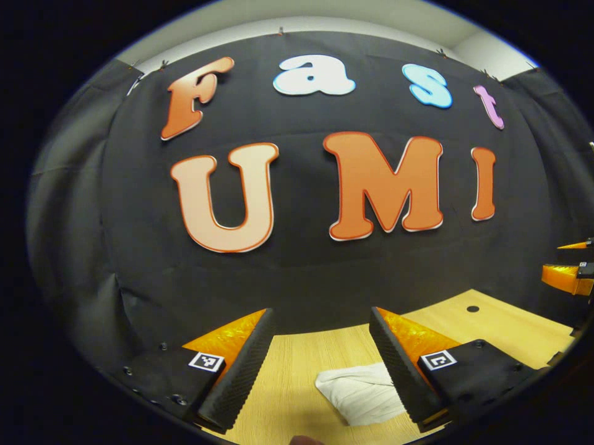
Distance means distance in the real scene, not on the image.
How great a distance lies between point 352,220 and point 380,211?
0.05 m

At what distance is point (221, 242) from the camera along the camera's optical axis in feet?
1.10

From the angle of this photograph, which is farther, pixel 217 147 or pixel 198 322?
pixel 198 322

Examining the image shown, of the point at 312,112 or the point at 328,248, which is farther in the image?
the point at 328,248

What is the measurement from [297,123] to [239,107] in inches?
3.96

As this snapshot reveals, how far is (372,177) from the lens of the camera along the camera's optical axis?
27.4 cm

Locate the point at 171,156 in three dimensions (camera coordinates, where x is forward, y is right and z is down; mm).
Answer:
(296, -238, -139)

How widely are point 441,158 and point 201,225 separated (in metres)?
0.44

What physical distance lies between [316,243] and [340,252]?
4.4 centimetres

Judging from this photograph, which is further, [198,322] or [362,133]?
[198,322]

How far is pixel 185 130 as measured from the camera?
27.5 centimetres

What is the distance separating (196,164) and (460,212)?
48.6cm

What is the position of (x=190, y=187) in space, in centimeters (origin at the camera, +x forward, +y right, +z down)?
(30.3, -18.5, -6.8)

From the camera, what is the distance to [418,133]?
24.8cm

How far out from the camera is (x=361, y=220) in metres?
0.30

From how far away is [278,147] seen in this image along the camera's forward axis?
27.2 cm

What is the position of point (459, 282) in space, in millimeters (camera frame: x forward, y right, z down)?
(336, 386, 166)

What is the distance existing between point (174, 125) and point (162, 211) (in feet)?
0.62

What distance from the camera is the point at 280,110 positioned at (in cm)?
25.3

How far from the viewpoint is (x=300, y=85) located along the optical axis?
0.23 meters

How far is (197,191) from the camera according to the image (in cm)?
30.5
